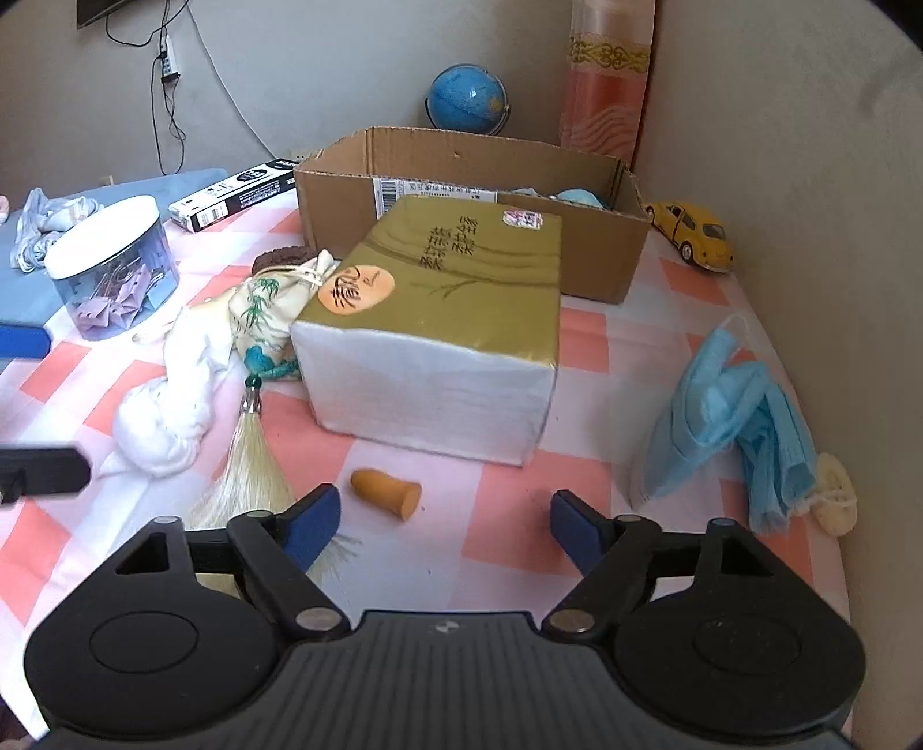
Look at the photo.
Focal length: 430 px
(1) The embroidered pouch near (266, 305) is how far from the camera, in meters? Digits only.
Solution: 0.189
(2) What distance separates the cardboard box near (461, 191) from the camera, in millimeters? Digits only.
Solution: 228
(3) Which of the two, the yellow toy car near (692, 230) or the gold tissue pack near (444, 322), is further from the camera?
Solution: yellow toy car
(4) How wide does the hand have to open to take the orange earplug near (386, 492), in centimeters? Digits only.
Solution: 1.3
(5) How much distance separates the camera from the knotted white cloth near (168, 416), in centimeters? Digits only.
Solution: 15.3
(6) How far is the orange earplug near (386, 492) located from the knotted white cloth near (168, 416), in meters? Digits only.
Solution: 0.099
